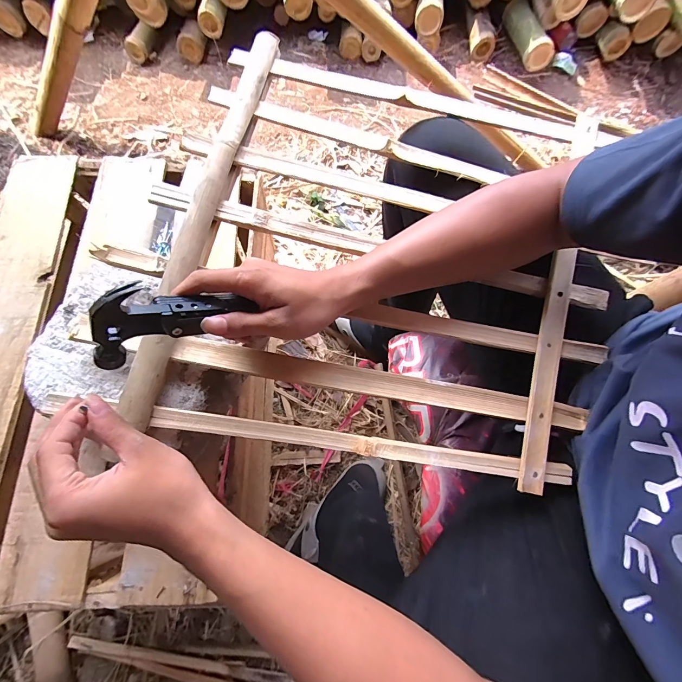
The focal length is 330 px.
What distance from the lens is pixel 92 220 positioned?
0.477 m

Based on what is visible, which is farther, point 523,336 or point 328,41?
point 328,41

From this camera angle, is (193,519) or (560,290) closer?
(193,519)

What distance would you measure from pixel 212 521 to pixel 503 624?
0.268m

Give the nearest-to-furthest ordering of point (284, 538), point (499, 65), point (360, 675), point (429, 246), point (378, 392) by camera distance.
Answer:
point (360, 675) < point (429, 246) < point (378, 392) < point (284, 538) < point (499, 65)

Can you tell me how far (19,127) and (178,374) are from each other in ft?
3.866

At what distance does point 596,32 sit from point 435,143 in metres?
1.308

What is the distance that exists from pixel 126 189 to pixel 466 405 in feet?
1.816

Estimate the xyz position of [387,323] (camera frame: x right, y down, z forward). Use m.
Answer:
(0.049, -0.019, 0.354)

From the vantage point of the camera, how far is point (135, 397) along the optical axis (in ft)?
0.946

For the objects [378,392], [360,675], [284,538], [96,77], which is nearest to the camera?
[360,675]

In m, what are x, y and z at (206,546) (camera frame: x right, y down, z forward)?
(-0.092, 0.140, 0.226)

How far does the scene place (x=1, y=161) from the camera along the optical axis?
0.915 metres

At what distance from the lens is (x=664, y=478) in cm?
24.3

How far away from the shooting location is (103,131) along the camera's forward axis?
3.179 ft

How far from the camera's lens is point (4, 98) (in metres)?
1.016

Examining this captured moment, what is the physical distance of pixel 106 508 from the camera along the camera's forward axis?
212 millimetres

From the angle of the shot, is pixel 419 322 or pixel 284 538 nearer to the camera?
pixel 419 322

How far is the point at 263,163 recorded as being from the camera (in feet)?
1.223

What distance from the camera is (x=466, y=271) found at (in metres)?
0.330

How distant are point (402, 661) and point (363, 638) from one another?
0.029 metres

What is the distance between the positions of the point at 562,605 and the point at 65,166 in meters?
0.801

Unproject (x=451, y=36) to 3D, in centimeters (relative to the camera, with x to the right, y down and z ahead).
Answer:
(38.1, -105.2, 114.6)
